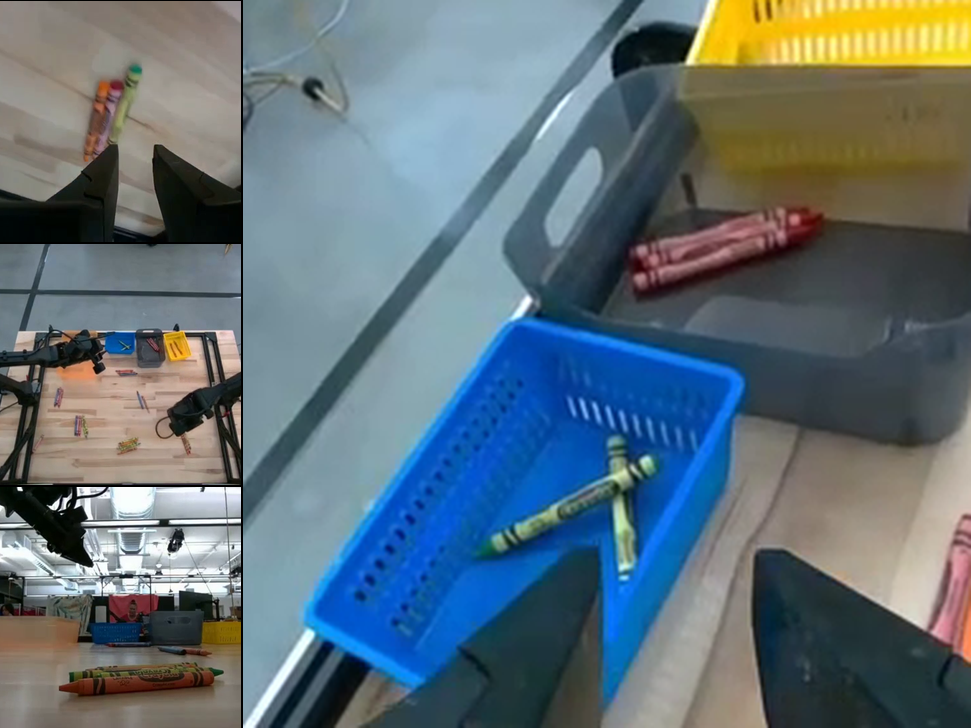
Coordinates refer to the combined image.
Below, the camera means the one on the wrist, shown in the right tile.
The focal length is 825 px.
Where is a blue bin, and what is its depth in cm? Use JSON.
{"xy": [546, 495], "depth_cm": 36.4}
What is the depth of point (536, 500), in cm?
36.3
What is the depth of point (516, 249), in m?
0.349
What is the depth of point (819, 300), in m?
0.384
